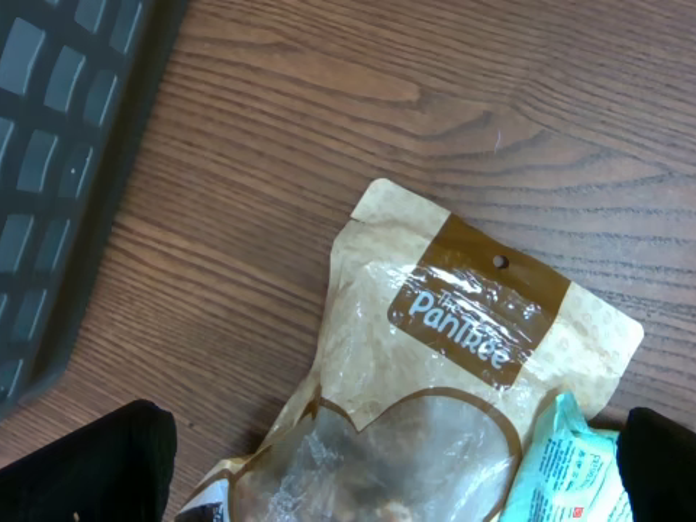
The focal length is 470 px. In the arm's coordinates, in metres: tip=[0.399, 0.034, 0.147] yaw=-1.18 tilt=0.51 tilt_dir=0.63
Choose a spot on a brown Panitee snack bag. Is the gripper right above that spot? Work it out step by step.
Brown Panitee snack bag: pixel (463, 334)
Going straight down, the gripper lands at: (424, 345)
Error right in the image ≈ 0.018 m
Error up in the image ≈ 0.004 m
Image right, in the arm's axes = (cos(yaw), sin(yaw)) = (cos(-1.18), sin(-1.18)) = (0.381, -0.925)
Image up, in the arm's axes = (-sin(yaw), cos(yaw)) = (0.925, 0.381)
Move = error right × image right + error up × image up = 0.018 × (0.381, -0.925) + 0.004 × (0.925, 0.381) = (0.011, -0.015) m
Target = tip + move = (0.399, 0.034) + (0.011, -0.015) = (0.410, 0.019) m
Length of the move = √(0.011² + (-0.015)²) = 0.019 m
Lined up (within 0.02 m)? 0.019 < 0.02, so yes
